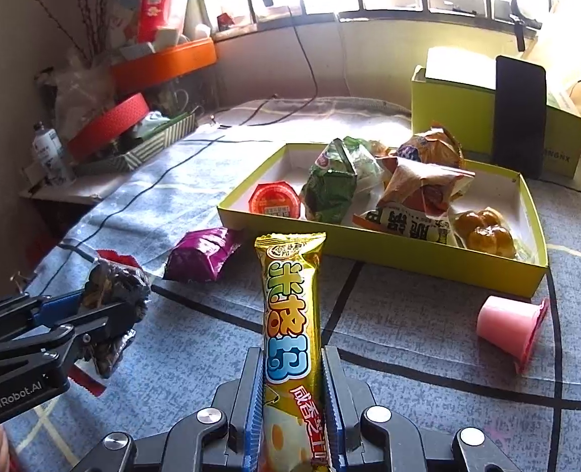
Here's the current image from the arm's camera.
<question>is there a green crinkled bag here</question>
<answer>Yes.</answer>
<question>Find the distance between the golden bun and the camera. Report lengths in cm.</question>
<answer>21.1cm.</answer>
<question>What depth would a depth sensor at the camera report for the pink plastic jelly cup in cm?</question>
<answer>13.9cm.</answer>
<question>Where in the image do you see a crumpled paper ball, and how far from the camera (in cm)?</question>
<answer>Not in this picture.</answer>
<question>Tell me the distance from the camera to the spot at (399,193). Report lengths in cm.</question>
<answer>20.8cm.</answer>
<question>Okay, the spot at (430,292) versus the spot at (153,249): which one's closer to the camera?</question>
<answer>The spot at (430,292).</answer>
